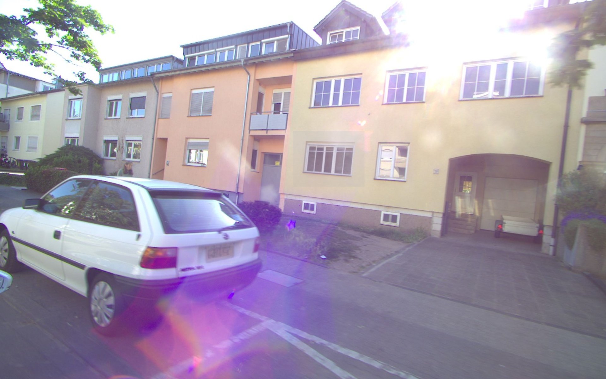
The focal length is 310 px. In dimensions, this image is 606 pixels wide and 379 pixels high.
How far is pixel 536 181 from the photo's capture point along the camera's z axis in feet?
49.7

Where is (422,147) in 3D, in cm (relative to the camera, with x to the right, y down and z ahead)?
(468, -192, 1235)

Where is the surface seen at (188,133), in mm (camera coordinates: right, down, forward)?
(-7335, -3937, 19700)

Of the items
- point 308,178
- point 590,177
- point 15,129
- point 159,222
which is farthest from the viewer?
point 15,129

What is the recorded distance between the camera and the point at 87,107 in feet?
82.0

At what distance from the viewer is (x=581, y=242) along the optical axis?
7.81 metres

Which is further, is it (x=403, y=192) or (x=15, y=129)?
(x=15, y=129)

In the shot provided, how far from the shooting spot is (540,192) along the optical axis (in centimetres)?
1474

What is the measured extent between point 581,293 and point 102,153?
96.9ft

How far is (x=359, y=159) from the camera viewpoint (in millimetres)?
13704

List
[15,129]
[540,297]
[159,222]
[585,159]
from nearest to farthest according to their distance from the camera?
[159,222] → [540,297] → [585,159] → [15,129]

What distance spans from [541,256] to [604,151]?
368 centimetres

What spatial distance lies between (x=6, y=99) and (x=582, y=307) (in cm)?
5909

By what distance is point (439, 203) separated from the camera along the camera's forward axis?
11962 mm

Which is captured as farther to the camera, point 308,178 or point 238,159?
point 238,159

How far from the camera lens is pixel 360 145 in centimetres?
1369

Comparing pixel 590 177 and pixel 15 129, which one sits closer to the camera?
pixel 590 177

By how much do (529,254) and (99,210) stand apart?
37.9 ft

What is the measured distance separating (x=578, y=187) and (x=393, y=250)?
529cm

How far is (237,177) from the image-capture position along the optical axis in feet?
56.4

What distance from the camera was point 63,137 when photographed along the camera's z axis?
32.2m

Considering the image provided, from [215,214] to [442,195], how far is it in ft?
34.7

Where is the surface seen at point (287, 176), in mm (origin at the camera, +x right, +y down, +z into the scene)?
(-870, -1037, 15677)
